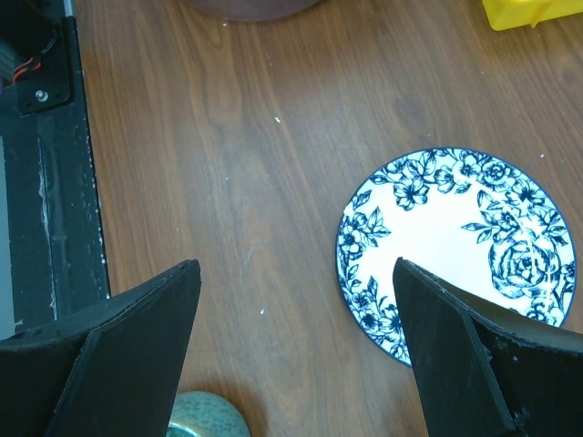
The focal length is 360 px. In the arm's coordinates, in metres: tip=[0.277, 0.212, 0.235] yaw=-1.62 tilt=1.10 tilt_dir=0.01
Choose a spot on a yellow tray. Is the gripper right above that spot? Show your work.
Yellow tray: at (503, 15)
Spot straight below the gripper: (321, 290)
Error right in the image ~ 0.195 m
Error up in the image ~ 0.278 m
Image right, in the arm's axes = (cos(yaw), sin(yaw)) = (cos(-1.62), sin(-1.62)) = (-0.049, -0.999)
Image up, in the arm's axes = (-sin(yaw), cos(yaw)) = (0.999, -0.049)
Move = error right * image right + error up * image up = 0.195 * (-0.049, -0.999) + 0.278 * (0.999, -0.049) = (0.268, -0.208) m
Goal = tip + move = (0.277, 0.212) + (0.268, -0.208) = (0.545, 0.004) m
Distance to move = sqrt(0.268**2 + (-0.208)**2) = 0.339 m
Lined up (within 0.02 m)? 0.339 >= 0.02, so no
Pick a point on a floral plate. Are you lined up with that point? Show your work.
Floral plate: at (456, 211)
Spot straight below the gripper: (321, 290)
Error right in the image ~ 0.135 m
Error up in the image ~ 0.074 m
Image right, in the arm's axes = (cos(yaw), sin(yaw)) = (cos(-1.62), sin(-1.62)) = (-0.049, -0.999)
Image up, in the arm's axes = (-sin(yaw), cos(yaw)) = (0.999, -0.049)
Move = error right * image right + error up * image up = 0.135 * (-0.049, -0.999) + 0.074 * (0.999, -0.049) = (0.067, -0.138) m
Goal = tip + move = (0.277, 0.212) + (0.067, -0.138) = (0.344, 0.074) m
Distance to move = sqrt(0.067**2 + (-0.138)**2) = 0.153 m
Lined up (within 0.02 m)? 0.153 >= 0.02, so no
